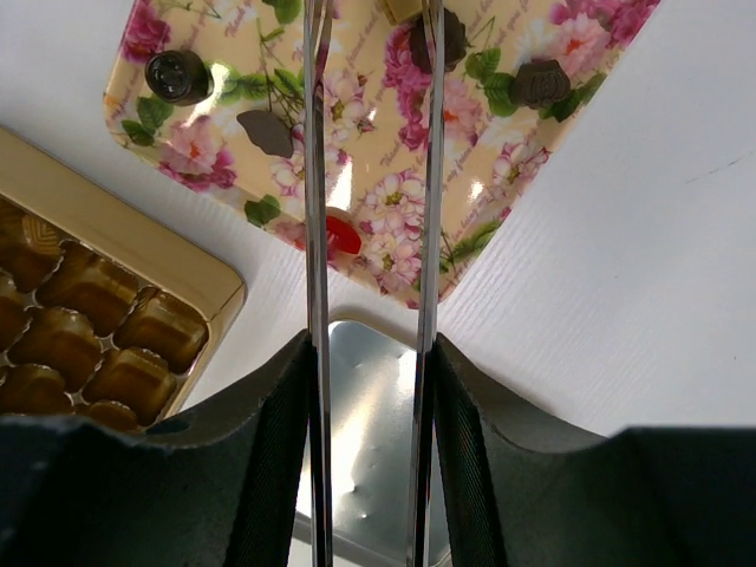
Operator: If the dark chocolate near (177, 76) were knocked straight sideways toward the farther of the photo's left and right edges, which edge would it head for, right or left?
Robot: Right.
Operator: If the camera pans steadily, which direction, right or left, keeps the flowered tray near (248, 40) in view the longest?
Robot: Left.
